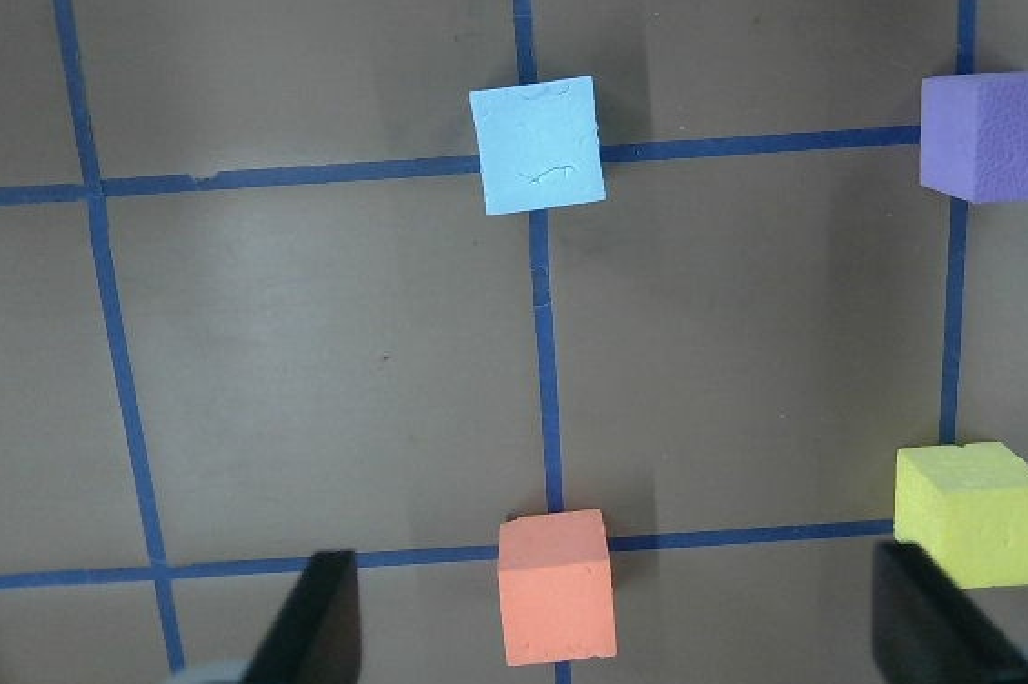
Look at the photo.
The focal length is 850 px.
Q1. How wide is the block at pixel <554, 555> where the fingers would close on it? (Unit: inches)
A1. 2

